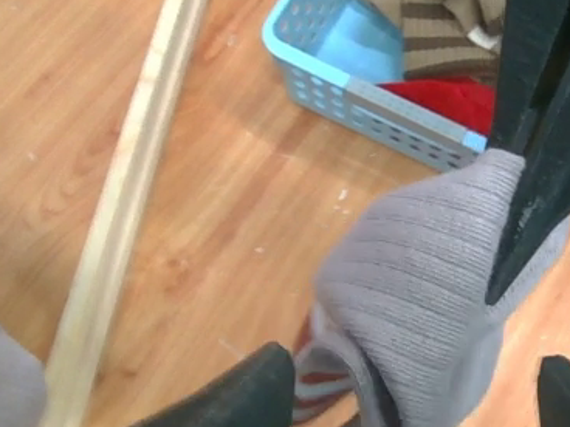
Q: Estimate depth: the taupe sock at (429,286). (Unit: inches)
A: It's 5.6 in away.
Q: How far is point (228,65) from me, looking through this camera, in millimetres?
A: Depth: 530 mm.
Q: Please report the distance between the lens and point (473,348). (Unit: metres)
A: Maybe 0.150 m.
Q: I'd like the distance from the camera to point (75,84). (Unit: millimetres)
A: The depth is 534 mm.
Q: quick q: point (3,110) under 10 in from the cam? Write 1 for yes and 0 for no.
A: 0
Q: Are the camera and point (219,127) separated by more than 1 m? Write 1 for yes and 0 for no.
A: 0
